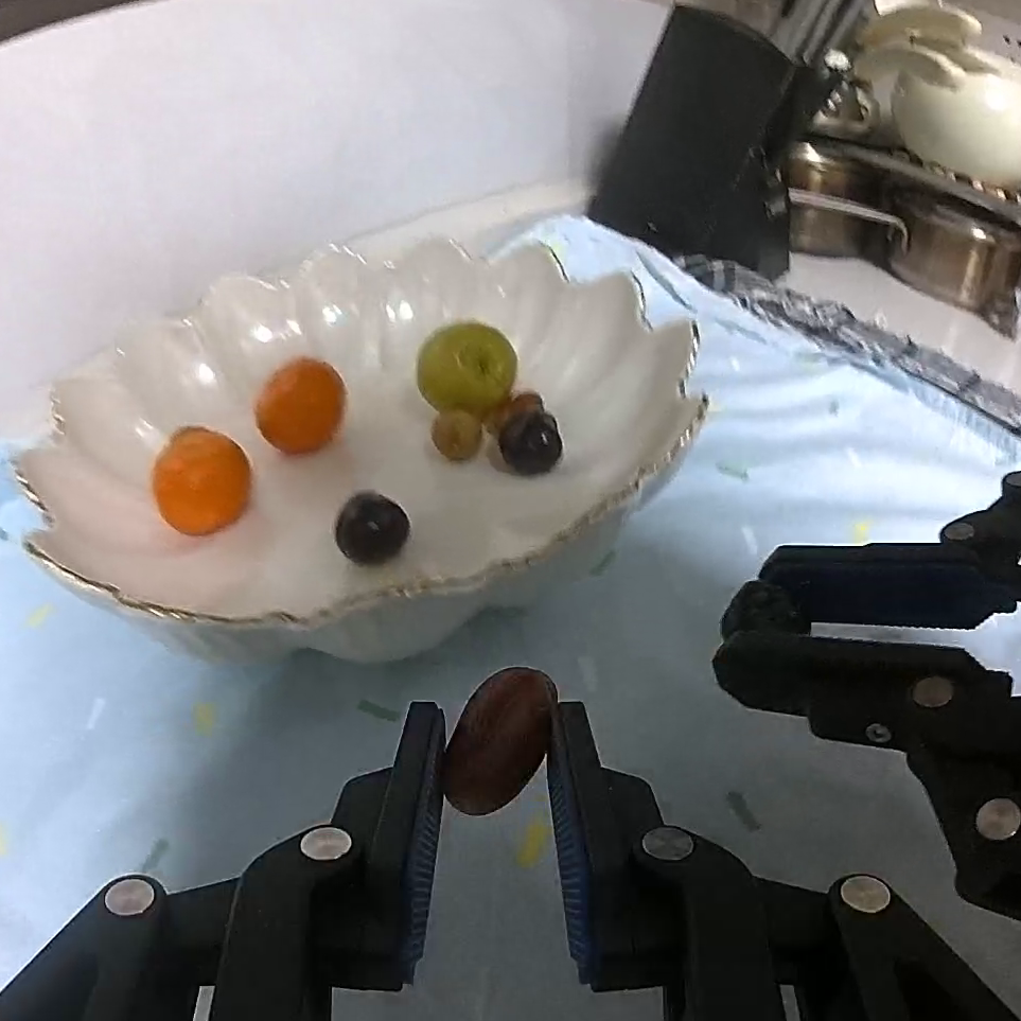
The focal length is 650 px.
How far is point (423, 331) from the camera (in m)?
0.348
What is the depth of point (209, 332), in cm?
31.9
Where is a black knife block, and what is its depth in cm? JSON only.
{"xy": [723, 105], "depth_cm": 37.2}
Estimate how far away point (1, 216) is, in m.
0.217
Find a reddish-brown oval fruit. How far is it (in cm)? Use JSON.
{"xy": [499, 741], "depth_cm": 11.5}
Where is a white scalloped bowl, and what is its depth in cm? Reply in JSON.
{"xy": [269, 587], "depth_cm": 24.0}
